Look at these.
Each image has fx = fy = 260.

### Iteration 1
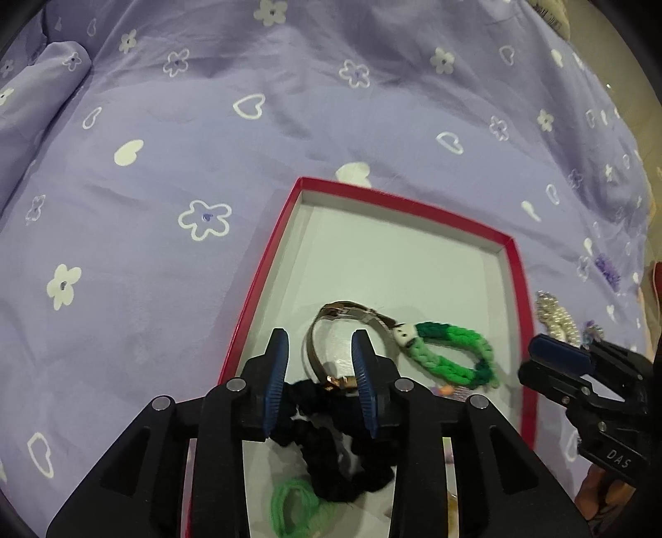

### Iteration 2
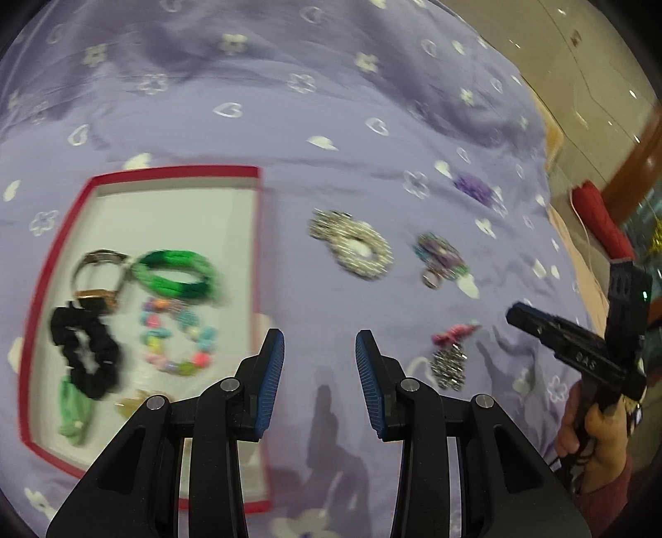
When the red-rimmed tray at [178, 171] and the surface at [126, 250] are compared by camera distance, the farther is the red-rimmed tray at [178, 171].
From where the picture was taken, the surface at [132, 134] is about 23.5 centimeters away.
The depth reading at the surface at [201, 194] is 23.7 centimeters.
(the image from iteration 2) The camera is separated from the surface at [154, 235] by 20.2 centimeters.
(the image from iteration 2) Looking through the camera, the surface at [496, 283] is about 28.6 centimeters away.
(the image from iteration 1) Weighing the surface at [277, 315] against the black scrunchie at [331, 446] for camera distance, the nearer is the black scrunchie at [331, 446].
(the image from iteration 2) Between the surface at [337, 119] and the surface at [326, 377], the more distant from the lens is the surface at [337, 119].
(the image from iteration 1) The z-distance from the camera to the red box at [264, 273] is 16.0 centimeters.
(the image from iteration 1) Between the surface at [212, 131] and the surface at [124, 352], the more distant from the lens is the surface at [212, 131].
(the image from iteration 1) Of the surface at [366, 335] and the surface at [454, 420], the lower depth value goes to the surface at [454, 420].
